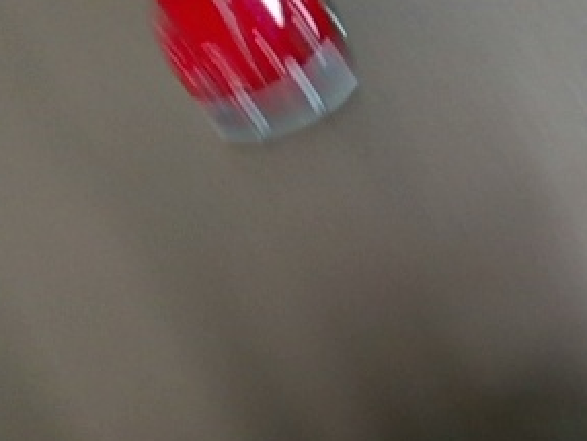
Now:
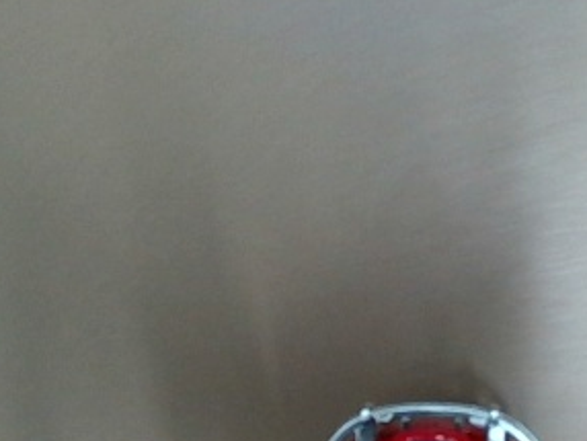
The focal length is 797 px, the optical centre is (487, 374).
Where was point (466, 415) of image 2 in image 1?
out of view
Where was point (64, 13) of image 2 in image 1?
out of view
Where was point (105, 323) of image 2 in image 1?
out of view
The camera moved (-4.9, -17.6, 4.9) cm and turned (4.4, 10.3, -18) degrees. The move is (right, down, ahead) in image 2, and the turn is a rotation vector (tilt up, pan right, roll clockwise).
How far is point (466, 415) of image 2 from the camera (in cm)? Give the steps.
Match in image 1: out of view, so can't triangulate
Depth by eye ≈ 15.5 cm
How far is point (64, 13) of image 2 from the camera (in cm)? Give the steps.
Match in image 1: out of view, so can't triangulate
Depth by eye ≈ 14.9 cm
